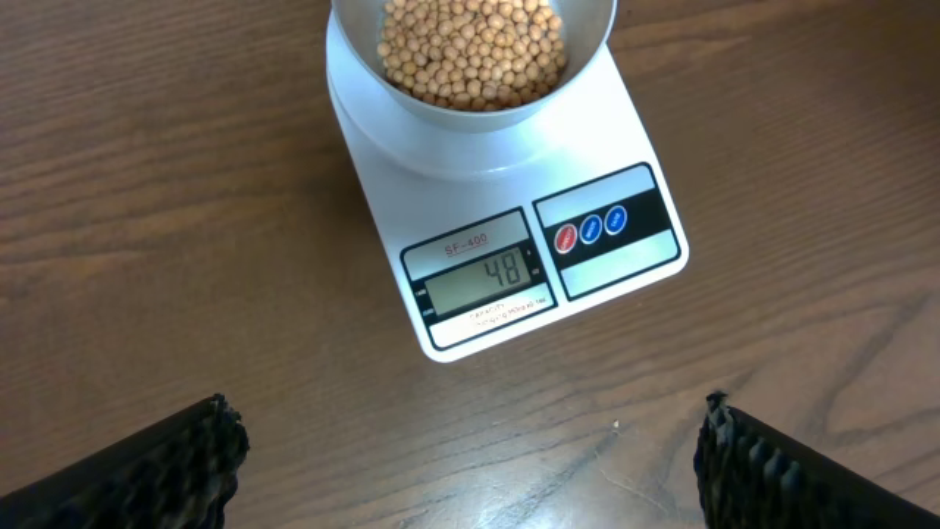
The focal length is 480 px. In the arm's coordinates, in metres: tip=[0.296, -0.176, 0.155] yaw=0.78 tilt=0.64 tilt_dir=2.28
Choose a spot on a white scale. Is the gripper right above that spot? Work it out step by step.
White scale: at (526, 219)
Going straight down, the gripper lands at: (455, 382)
Error right in the picture ≈ 0.036 m
Error up in the picture ≈ 0.085 m
Picture right, in the arm's axes = (cos(yaw), sin(yaw)) = (cos(0.78), sin(0.78)) = (0.711, 0.703)
Picture up, in the arm's axes = (-sin(yaw), cos(yaw)) = (-0.703, 0.711)
Move = error right · picture right + error up · picture up = 0.036 · (0.711, 0.703) + 0.085 · (-0.703, 0.711) = (-0.034, 0.086) m
New position = tip + move = (0.296, -0.176) + (-0.034, 0.086) = (0.262, -0.090) m
Length of the move = √((-0.034)² + 0.086²) = 0.092 m
Lined up (within 0.02 m)? 0.092 ≥ 0.02, so no
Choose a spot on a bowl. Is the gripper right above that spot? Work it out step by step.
Bowl: at (598, 21)
Going straight down, the gripper lands at: (455, 382)
Error right in the picture ≈ 0.057 m
Error up in the picture ≈ 0.156 m
Picture right, in the arm's axes = (cos(yaw), sin(yaw)) = (cos(0.78), sin(0.78)) = (0.711, 0.703)
Picture up, in the arm's axes = (-sin(yaw), cos(yaw)) = (-0.703, 0.711)
Move = error right · picture right + error up · picture up = 0.057 · (0.711, 0.703) + 0.156 · (-0.703, 0.711) = (-0.069, 0.151) m
New position = tip + move = (0.296, -0.176) + (-0.069, 0.151) = (0.227, -0.025) m
Length of the move = √((-0.069)² + 0.151²) = 0.166 m
Lined up (within 0.02 m)? 0.166 ≥ 0.02, so no
